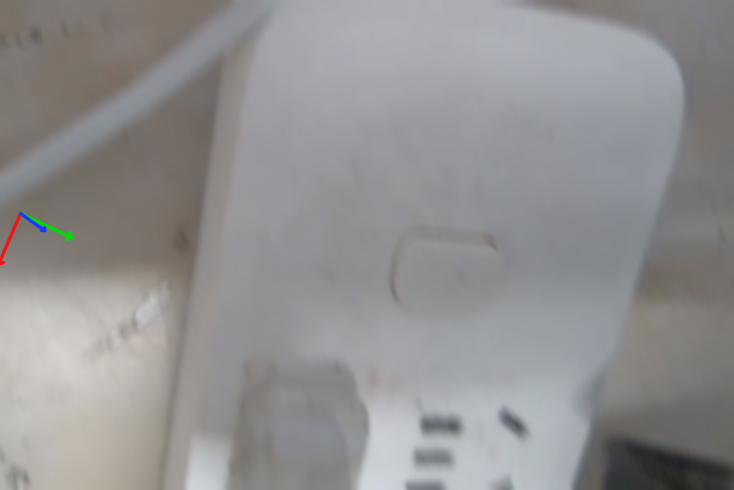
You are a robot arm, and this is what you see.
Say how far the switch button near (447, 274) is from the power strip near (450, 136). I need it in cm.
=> 2 centimeters.
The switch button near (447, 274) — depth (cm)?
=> 11 centimeters.
